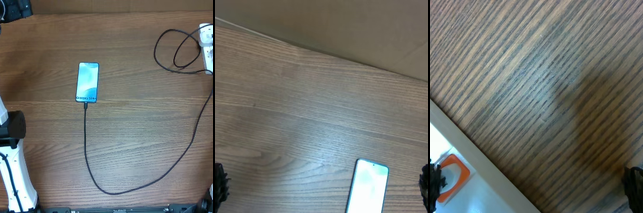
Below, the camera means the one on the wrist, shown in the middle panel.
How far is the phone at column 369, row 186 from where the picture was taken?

16.1 inches

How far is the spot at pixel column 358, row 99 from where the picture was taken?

18.0 inches

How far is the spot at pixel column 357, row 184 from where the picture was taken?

16.0 inches

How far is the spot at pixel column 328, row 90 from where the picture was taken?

17.6 inches

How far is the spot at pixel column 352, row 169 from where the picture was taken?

16.4 inches

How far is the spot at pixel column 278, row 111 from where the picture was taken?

16.4 inches

